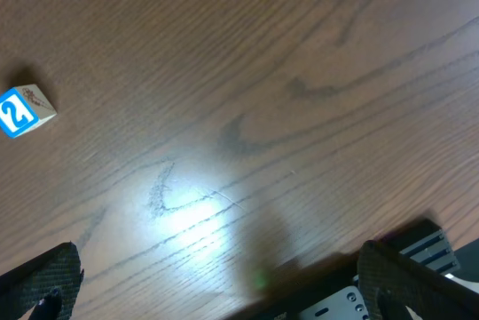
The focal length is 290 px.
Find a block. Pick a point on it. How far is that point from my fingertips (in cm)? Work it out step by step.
Where the fingertips would meet: at (214, 264), depth ≈ 9.5 cm
Block: at (20, 110), depth ≈ 21.9 cm
Ahead = object depth - fingertip depth = 21.9 - 9.5 = 12.4 cm
Right of the fingertips ≈ -14.8 cm
Down from the fingertips ≈ -7.2 cm
Straight-line distance = √(ahead² + right² + down²) = √(12.4² + (-14.8)² + (-7.2)²) = 20.6 cm
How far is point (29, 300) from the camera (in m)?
0.071
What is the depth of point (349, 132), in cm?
26.8
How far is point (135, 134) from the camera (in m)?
0.259
